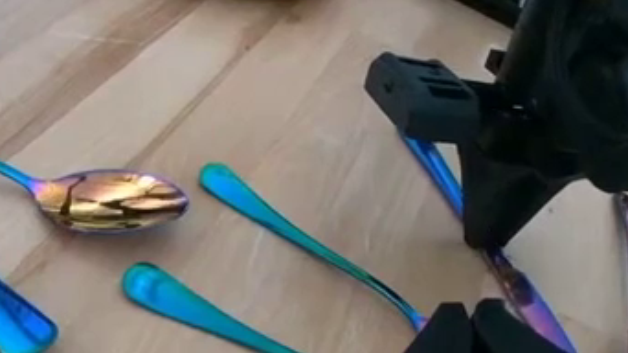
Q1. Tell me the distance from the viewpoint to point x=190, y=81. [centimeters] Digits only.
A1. 36.8

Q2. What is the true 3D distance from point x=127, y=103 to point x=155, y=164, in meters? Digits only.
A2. 0.045

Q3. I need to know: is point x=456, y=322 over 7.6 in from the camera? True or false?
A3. false

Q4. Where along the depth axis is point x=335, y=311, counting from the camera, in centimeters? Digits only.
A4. 28.1

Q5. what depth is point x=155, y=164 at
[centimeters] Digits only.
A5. 31.6

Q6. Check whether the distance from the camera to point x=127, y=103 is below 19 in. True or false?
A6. true

